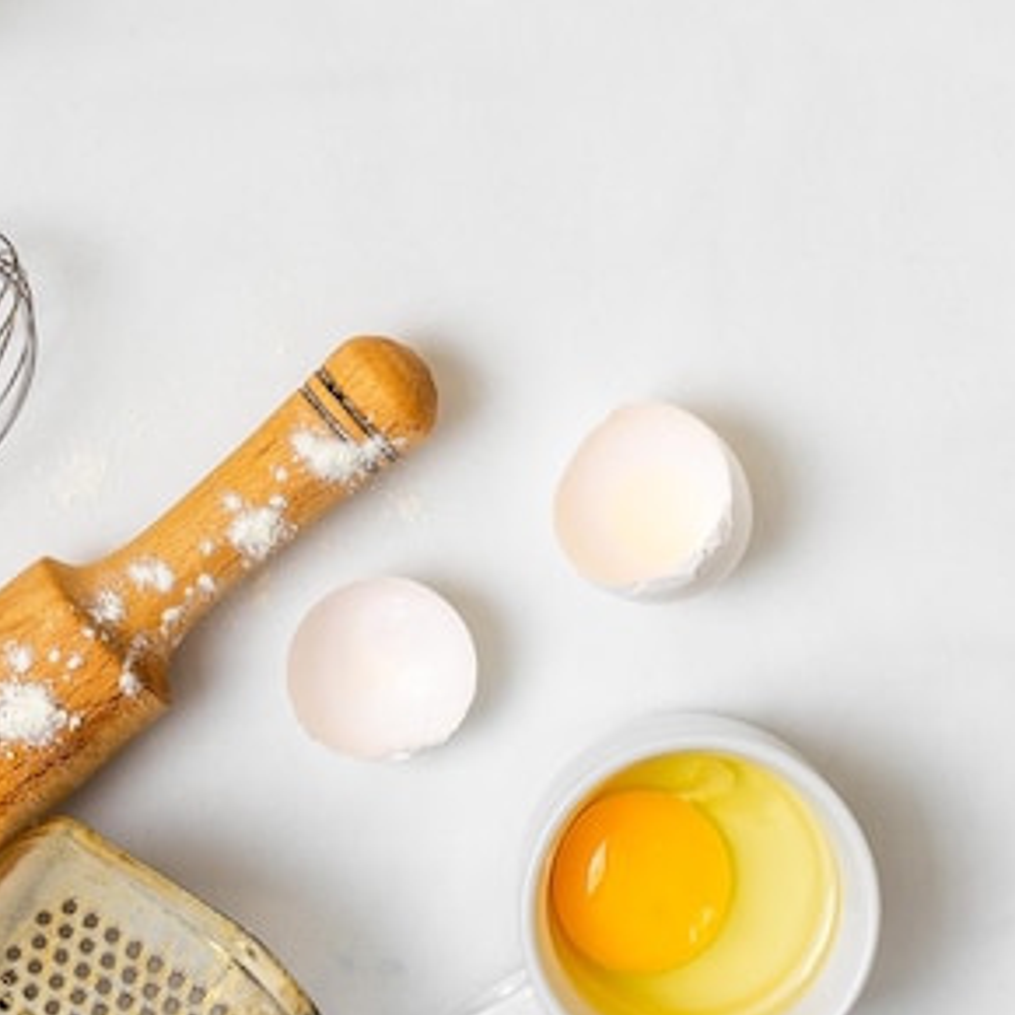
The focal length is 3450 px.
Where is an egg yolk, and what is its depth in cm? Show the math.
Position in the image: (642, 880)
Edge pixels: (589, 960), (691, 803)
Size in the image = √((691 − 589)² + (960 − 803)²) = 187 px
True size ≈ 4.1 cm
Distance = focal length × true size / size in the image = 3450 × 4.1 / 187 = 75.6 cm
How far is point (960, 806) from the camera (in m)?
0.78
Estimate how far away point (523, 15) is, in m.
0.78
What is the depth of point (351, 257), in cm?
77.7
